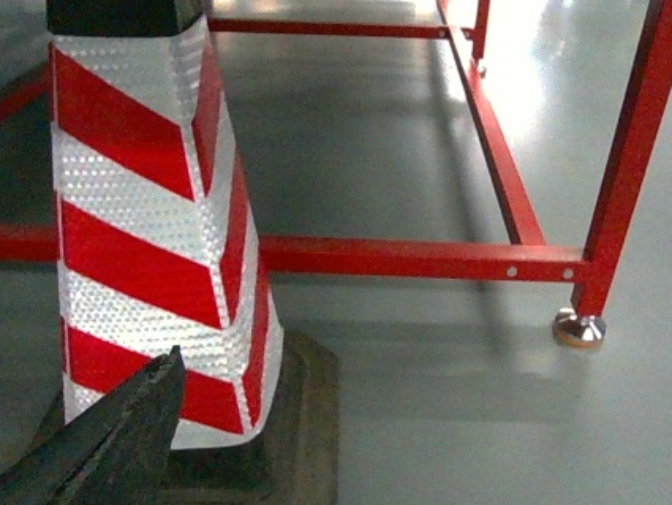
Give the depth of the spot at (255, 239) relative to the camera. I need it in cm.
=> 69.0 cm
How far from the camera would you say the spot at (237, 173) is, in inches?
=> 24.7 in
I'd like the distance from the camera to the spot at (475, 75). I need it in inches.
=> 59.0 in
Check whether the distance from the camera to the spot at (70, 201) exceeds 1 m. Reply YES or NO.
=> NO
